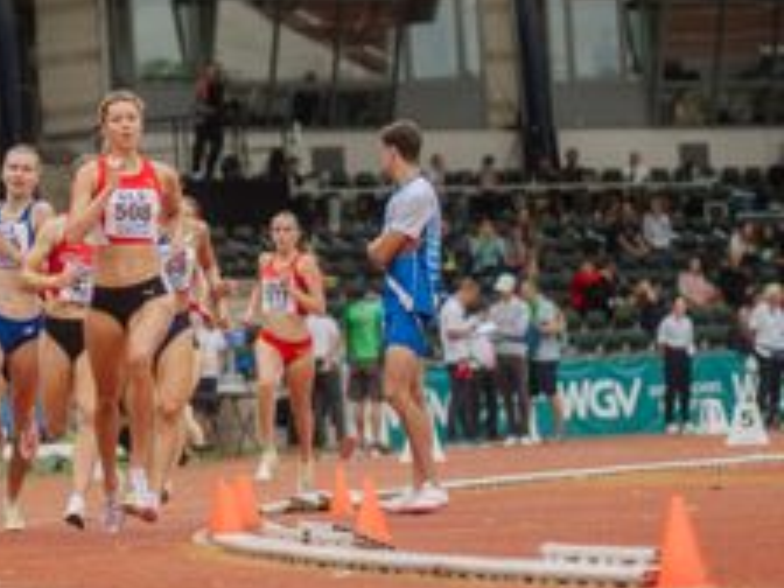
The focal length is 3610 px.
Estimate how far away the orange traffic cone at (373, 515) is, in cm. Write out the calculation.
Opposite edges: (365, 480), (380, 549)
Physical span: about 33.6 cm
Span in the image = sqrt((380 - 365)^2 + (549 - 480)^2) = 71 px
Distance from the camera = focal length * physical span / span in the image = 3610 * 33.6 / 71 = 1708.4 cm
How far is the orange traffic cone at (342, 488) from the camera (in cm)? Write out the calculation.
Opposite edges: (346, 461), (340, 524)
Physical span: about 35.2 cm
Span in the image = sqrt((346 - 340)^2 + (524 - 461)^2) = 63 px
Distance from the camera = focal length * physical span / span in the image = 3610 * 35.2 / 63 = 2017.0 cm
